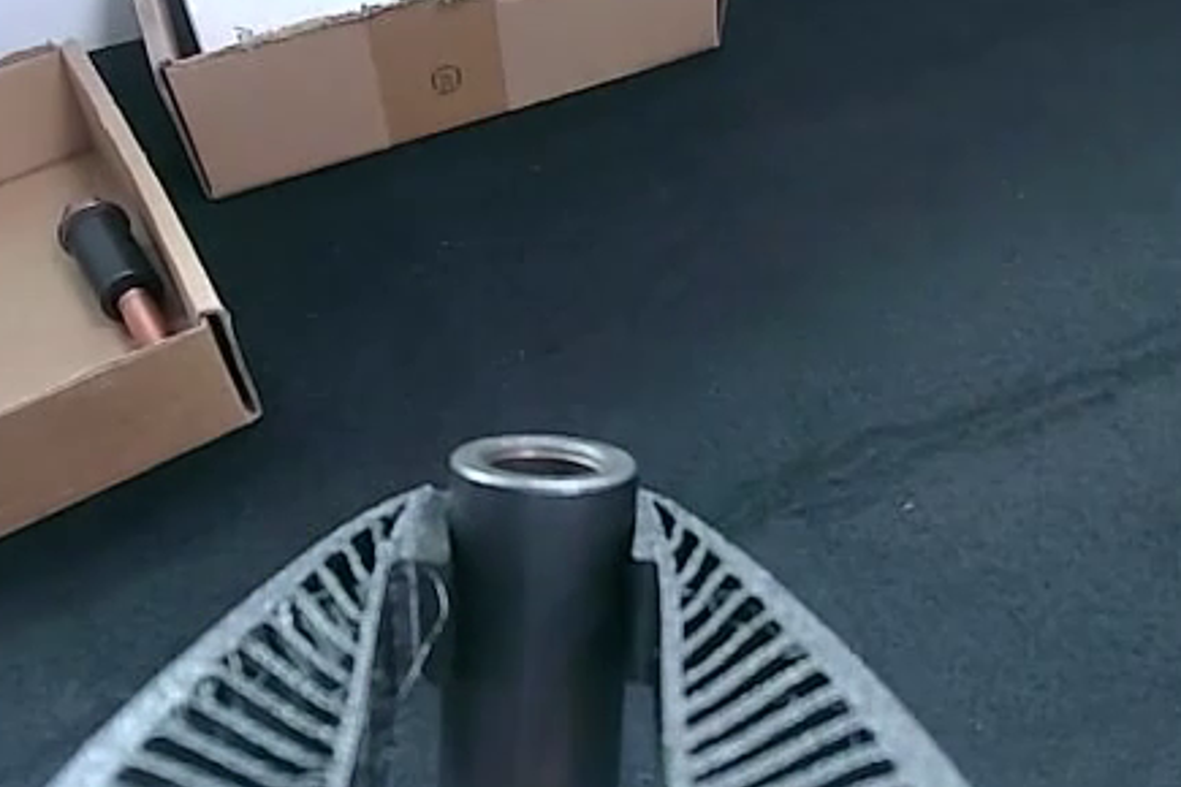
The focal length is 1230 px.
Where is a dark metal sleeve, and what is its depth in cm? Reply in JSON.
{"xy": [541, 506], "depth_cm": 12.1}
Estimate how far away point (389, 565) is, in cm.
11.8
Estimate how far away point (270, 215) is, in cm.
40.7
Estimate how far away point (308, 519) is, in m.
0.316
